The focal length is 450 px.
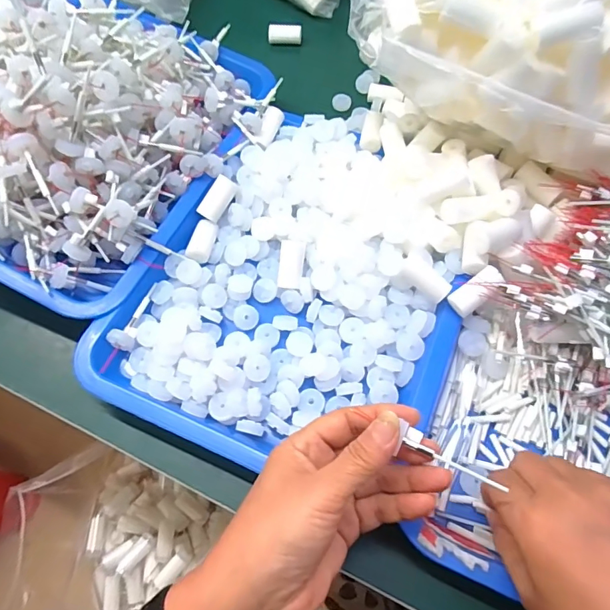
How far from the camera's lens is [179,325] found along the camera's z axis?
1.174 feet

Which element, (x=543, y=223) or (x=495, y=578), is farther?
(x=543, y=223)

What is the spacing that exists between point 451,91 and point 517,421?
0.835ft

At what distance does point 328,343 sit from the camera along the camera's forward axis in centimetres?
36.4

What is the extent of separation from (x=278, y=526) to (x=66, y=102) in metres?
0.33

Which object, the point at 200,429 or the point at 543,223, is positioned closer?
the point at 200,429

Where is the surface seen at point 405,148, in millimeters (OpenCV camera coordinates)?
(90, -140, 409)

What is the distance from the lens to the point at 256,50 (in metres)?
0.58

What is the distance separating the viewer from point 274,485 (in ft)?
0.78

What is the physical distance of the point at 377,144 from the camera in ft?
1.40

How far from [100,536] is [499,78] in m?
0.69

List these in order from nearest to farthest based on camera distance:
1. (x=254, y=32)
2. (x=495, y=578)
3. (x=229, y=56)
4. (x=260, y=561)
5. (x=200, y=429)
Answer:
(x=260, y=561) → (x=495, y=578) → (x=200, y=429) → (x=229, y=56) → (x=254, y=32)

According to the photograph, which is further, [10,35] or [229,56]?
[229,56]

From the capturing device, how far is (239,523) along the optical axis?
231 mm

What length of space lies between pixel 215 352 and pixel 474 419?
200 millimetres

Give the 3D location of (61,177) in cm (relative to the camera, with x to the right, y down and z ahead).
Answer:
(-19.0, -10.0, 35.5)

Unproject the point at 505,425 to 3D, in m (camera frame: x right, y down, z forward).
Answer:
(0.149, 0.089, 0.338)

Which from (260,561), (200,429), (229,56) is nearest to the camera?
(260,561)

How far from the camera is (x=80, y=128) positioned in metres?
0.35

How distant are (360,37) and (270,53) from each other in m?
0.28

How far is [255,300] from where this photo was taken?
1.286 feet

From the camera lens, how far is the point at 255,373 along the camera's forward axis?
13.66 inches

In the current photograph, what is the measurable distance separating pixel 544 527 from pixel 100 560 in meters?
0.57
